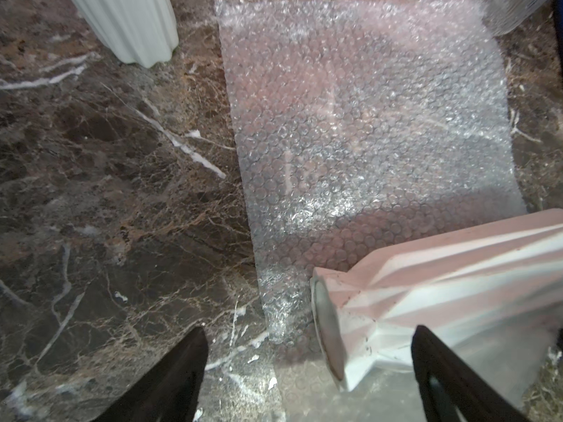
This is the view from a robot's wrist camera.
1. Work out how far left or right the white fluted vase @ (132, 25) is from the claw.
a: right: 11.9 cm
b: left: 11.9 cm
b
2. By how much should the gripper move forward to bring its tips level with the white fluted vase @ (132, 25)?
a: 28.1 cm
b: 13.1 cm
c: 6.1 cm
d: 60.0 cm
b
3. What is the bubble wrap @ (367, 88)'s position relative to the fingertips, in the tool frame?
a: left: 6.0 cm / up: 7.8 cm / forward: 20.3 cm
b: left: 6.0 cm / down: 7.8 cm / forward: 20.3 cm
c: right: 6.0 cm / down: 7.8 cm / forward: 20.3 cm
d: right: 6.0 cm / up: 7.8 cm / forward: 20.3 cm
d
